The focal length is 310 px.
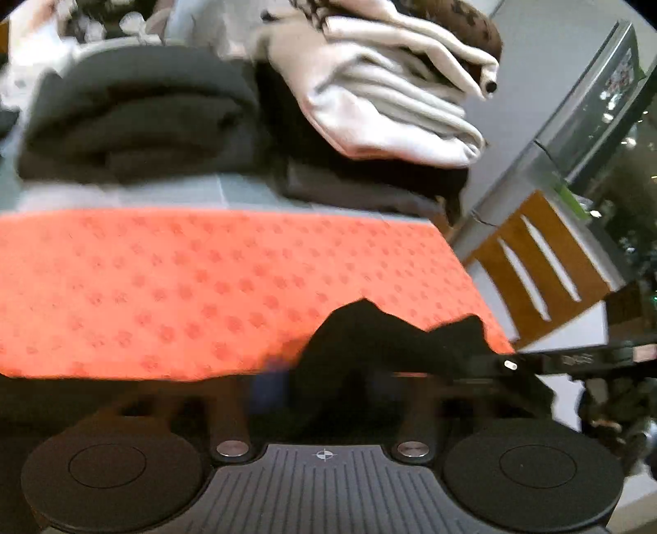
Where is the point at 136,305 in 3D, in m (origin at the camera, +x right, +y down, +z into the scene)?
(-0.116, 0.012, 0.166)

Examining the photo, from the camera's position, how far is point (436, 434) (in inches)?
2.50

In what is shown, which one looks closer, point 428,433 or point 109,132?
point 428,433

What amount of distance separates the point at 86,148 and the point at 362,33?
0.24 m

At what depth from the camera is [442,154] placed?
0.30m

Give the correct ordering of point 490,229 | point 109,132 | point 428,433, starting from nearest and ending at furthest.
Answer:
point 428,433, point 109,132, point 490,229

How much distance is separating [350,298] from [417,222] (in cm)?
20.6

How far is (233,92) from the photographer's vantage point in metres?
0.20

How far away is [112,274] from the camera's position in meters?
0.17

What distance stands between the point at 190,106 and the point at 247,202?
0.11m

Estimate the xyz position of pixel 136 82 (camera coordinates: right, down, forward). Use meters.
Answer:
(-0.136, -0.148, 0.155)

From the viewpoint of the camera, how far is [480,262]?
944mm

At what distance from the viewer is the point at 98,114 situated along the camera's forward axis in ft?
0.51

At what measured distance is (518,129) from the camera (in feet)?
2.69

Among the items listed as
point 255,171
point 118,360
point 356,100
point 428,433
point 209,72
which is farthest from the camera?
point 255,171

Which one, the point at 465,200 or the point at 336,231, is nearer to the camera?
the point at 336,231

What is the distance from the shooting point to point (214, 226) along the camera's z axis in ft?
0.77

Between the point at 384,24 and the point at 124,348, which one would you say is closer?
the point at 124,348

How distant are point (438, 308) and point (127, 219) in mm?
299

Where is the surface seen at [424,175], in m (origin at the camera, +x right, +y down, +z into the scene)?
(0.122, -0.135, 0.344)

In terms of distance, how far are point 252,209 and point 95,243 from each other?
0.468 feet

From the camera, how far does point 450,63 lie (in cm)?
23.6

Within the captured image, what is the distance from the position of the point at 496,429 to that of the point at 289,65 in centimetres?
30.5
